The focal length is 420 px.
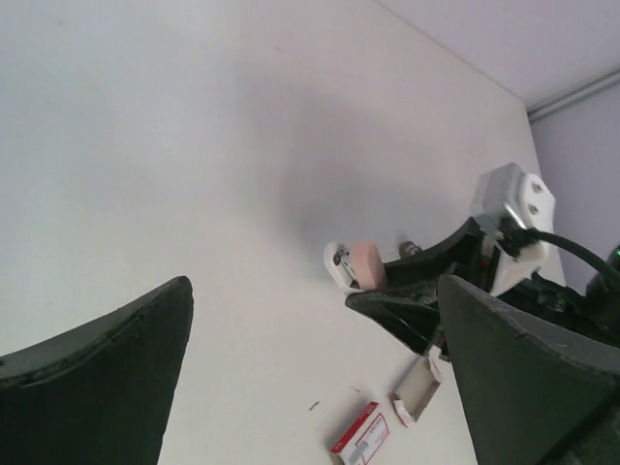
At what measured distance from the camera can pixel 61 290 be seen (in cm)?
28.4

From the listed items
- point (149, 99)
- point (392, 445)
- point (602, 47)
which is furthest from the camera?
point (602, 47)

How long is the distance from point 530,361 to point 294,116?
41.3 cm

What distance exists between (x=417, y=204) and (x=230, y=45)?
11.92 inches

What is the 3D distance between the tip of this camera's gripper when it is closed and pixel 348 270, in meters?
0.208

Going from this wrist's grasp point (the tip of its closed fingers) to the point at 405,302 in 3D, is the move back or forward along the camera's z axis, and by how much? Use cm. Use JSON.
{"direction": "forward", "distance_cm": 16.8}

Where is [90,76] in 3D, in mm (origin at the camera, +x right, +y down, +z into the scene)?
(-174, -124, 336)

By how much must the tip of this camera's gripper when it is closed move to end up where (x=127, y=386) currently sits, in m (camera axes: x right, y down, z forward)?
(-0.045, 0.018, -0.050)

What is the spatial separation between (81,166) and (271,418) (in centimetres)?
25.1

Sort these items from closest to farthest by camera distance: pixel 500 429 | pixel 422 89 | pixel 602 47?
pixel 500 429
pixel 422 89
pixel 602 47

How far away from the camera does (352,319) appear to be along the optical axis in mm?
434

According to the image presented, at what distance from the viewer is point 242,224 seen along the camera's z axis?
0.385m

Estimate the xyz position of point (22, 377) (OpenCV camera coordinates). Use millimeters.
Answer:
(-45, 23, 66)

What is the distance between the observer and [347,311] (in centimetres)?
43.3

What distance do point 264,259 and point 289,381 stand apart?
111mm

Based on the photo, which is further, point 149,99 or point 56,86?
point 149,99

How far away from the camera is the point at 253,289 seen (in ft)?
1.225

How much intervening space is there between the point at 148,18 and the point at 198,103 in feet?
0.282

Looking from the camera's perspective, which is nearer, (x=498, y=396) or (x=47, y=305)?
(x=498, y=396)

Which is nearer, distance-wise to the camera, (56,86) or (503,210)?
(503,210)

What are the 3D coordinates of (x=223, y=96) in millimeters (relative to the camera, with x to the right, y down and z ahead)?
(-84, -133, 411)

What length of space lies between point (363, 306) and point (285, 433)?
0.418 ft

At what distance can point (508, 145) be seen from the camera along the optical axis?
2.600 ft

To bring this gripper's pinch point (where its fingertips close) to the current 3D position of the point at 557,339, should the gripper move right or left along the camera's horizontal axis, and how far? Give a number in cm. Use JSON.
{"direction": "right", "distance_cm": 5.0}

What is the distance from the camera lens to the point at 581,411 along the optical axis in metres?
0.067

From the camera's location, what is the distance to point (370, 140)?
532mm

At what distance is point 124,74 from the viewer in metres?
0.354
